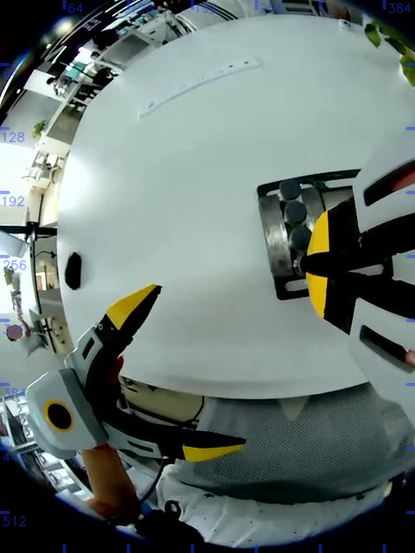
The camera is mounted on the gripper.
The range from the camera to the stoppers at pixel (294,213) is 13.7 cm.
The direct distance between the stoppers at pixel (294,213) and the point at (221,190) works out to 12.2 cm.
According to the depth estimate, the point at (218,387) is 23.9 cm from the camera.
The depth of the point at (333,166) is 17.3 cm.
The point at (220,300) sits 23.2 cm from the camera.
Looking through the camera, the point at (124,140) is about 30.6 cm away.
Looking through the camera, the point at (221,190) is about 22.7 cm away.
